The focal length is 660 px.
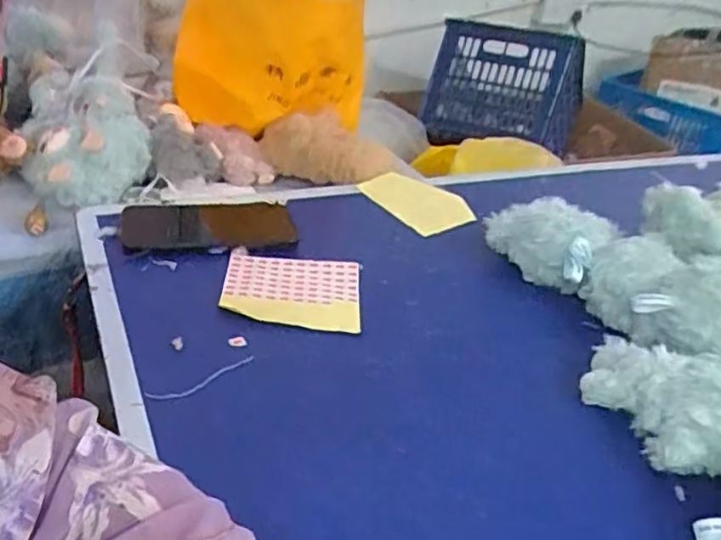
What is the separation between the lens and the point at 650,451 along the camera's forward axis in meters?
0.47

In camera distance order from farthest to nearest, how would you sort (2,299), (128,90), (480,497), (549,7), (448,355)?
(549,7)
(128,90)
(2,299)
(448,355)
(480,497)

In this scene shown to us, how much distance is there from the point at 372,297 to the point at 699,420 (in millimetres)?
273

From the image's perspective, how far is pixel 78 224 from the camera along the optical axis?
24.44 inches

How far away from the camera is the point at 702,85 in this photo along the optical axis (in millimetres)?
2029

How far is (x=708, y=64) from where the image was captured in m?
2.04

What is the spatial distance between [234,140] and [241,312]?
29.7 centimetres

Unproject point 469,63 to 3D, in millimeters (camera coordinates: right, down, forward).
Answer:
(264, -502, 1620)

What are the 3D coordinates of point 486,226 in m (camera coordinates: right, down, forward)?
(0.127, -0.044, 0.674)

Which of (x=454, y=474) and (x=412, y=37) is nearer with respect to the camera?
(x=454, y=474)

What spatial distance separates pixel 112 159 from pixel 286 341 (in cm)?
30.0

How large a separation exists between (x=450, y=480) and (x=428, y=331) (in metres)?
0.16

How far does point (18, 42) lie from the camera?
0.81 metres

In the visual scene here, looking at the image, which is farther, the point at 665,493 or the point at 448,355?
the point at 448,355

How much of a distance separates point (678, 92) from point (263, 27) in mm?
1744

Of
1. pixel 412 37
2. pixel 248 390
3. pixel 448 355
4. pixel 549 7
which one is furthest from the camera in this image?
pixel 549 7

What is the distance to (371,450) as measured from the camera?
0.45 meters

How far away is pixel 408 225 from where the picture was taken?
715 millimetres

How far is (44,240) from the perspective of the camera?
24.79 inches

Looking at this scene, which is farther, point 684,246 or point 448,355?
point 684,246

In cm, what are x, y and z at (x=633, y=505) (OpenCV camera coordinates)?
(17.5, 15.2, 43.8)

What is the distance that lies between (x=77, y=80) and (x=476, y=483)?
0.67 metres

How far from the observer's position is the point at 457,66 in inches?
63.10
